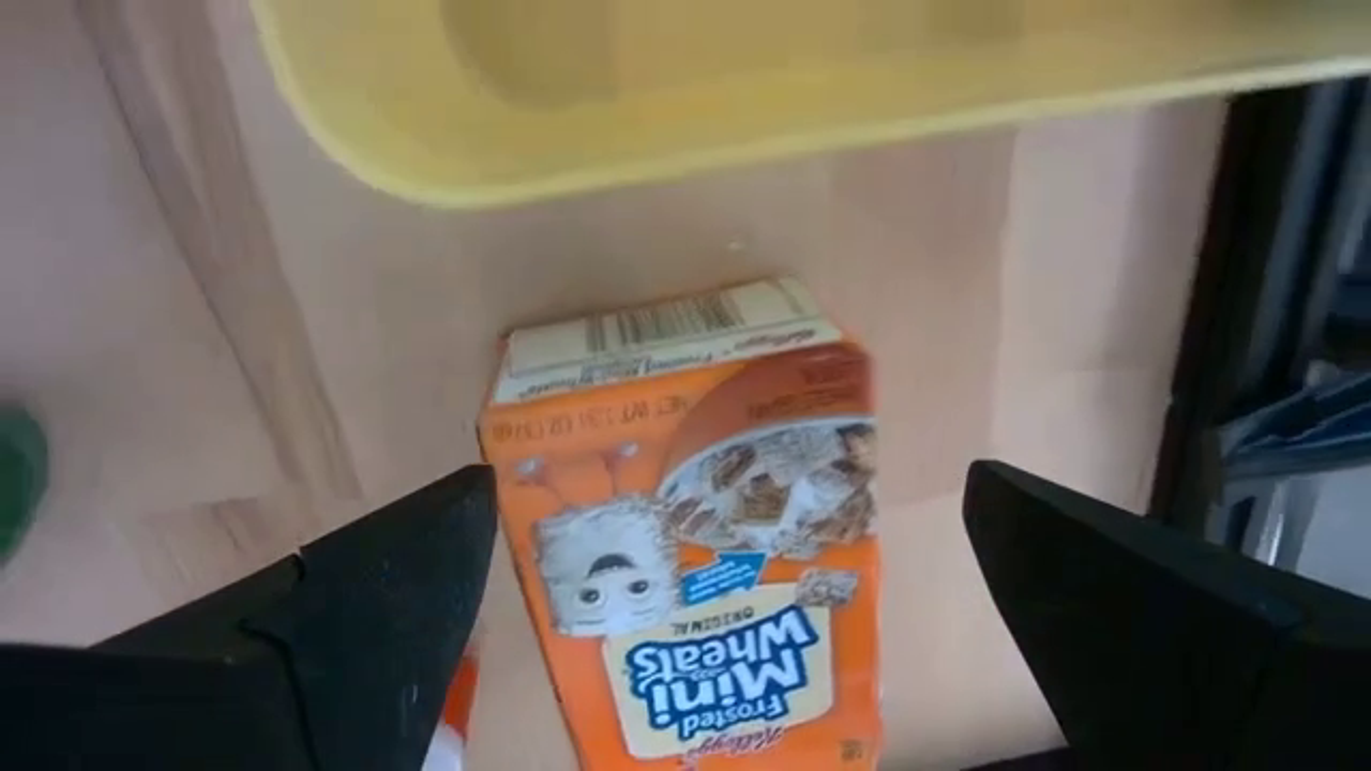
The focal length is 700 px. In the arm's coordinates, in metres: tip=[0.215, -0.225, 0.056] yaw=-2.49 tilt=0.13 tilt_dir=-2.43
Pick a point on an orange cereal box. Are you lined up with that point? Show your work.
Orange cereal box: at (686, 534)
Where the gripper would land: (720, 439)
Error right in the image ≈ -0.006 m
Error up in the image ≈ -0.022 m
Image right, in the arm's axes = (cos(yaw), sin(yaw)) = (cos(-2.49), sin(-2.49)) = (-0.795, -0.606)
Image up, in the arm's axes = (-sin(yaw), cos(yaw)) = (0.606, -0.795)
Move = error right * image right + error up * image up = -0.006 * (-0.795, -0.606) + (-0.022) * (0.606, -0.795) = (-0.009, 0.021) m
New position = tip + move = (0.215, -0.225) + (-0.009, 0.021) = (0.206, -0.204) m
Distance to move = sqrt((-0.009)^2 + 0.021^2) = 0.023 m
Lined up (within 0.02 m)? 0.023 >= 0.02, so no
